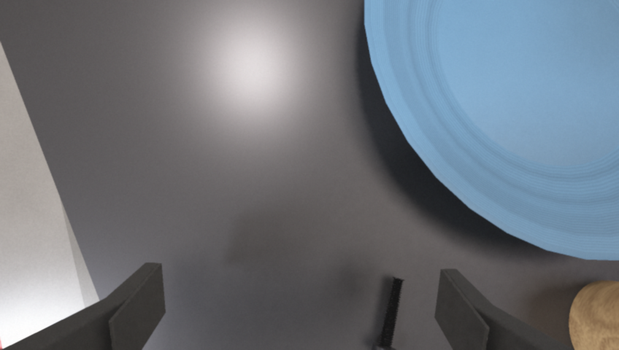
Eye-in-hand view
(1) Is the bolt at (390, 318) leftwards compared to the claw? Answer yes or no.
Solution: no
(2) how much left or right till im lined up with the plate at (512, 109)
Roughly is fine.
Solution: right by 12 cm
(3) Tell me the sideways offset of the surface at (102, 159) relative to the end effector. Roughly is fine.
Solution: left by 9 cm
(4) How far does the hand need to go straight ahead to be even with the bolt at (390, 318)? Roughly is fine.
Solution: 3 cm
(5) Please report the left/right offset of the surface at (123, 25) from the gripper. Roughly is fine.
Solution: left by 9 cm
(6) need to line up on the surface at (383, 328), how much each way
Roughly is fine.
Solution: right by 4 cm, down by 4 cm
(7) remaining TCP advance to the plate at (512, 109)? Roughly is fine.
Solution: 8 cm
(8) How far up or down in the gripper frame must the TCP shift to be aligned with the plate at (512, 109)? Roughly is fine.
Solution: up by 6 cm
